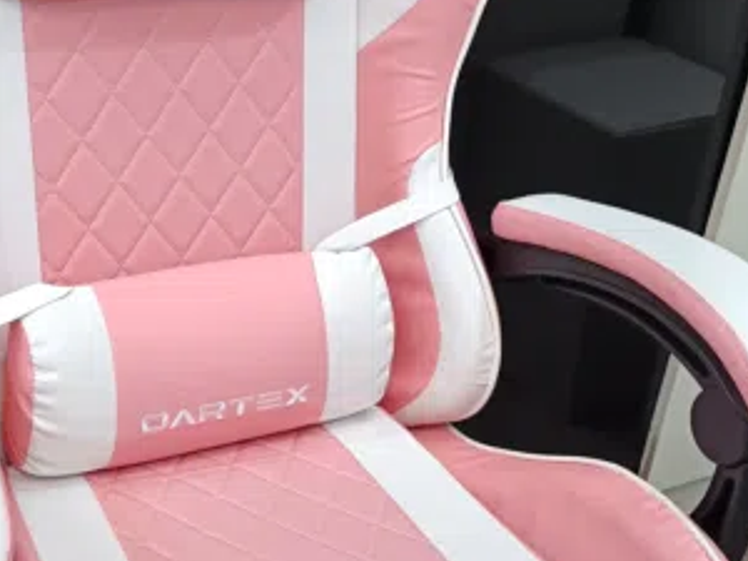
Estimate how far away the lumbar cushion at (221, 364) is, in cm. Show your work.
Opposite edges: (4, 396), (393, 319)
True size ≈ 31.3 cm
Apparent size = √((393 - 4)² + (396 - 319)²) = 397 px
Focal length ≈ 1480 px
Depth = focal length × true size / apparent size = 1480 × 31.3 / 397 = 116.7 cm
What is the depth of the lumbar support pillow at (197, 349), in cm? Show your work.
Opposite edges: (4, 396), (393, 318)
True size ≈ 31.3 cm
Apparent size = √((393 - 4)² + (396 - 318)²) = 397 px
Depth = focal length × true size / apparent size = 1480 × 31.3 / 397 = 116.7 cm
